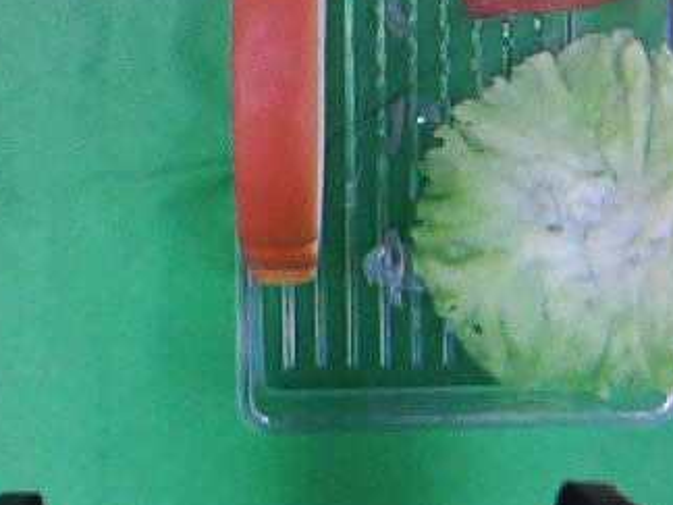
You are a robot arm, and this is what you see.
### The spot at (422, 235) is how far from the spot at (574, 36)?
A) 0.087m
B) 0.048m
A

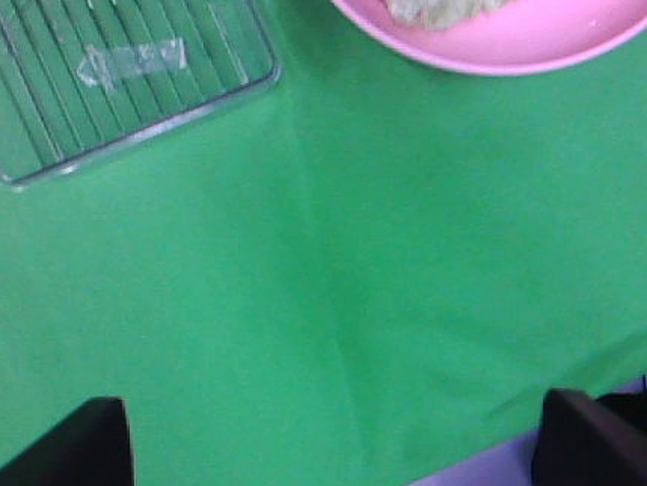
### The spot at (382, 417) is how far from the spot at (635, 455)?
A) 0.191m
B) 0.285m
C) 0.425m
B

